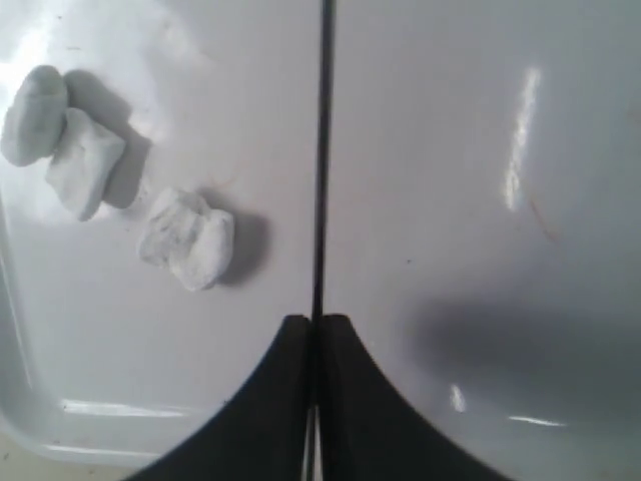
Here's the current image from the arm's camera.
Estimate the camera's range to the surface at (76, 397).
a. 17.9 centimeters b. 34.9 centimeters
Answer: a
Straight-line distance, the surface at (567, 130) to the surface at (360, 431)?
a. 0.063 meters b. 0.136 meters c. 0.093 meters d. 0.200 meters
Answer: c
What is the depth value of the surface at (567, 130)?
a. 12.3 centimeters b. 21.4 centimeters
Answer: a
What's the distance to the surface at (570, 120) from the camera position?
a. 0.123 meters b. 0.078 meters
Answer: a
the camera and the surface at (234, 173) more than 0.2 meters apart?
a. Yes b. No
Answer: b
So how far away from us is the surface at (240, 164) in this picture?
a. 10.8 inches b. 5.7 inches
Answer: b
